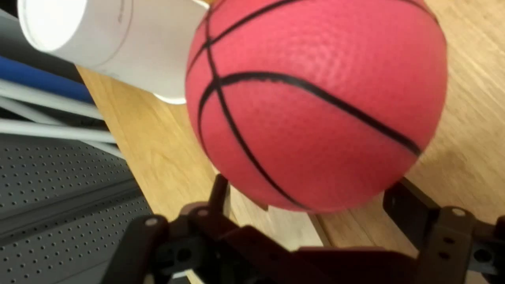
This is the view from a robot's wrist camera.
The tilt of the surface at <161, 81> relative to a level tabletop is 85°.
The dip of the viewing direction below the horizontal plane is 65°.
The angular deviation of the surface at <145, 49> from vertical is 2°.
